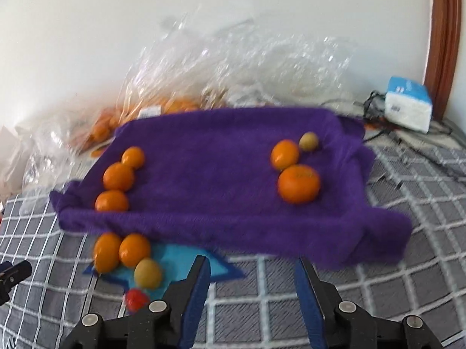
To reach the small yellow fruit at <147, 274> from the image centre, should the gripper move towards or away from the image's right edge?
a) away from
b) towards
a
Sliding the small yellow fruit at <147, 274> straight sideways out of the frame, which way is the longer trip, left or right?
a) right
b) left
a
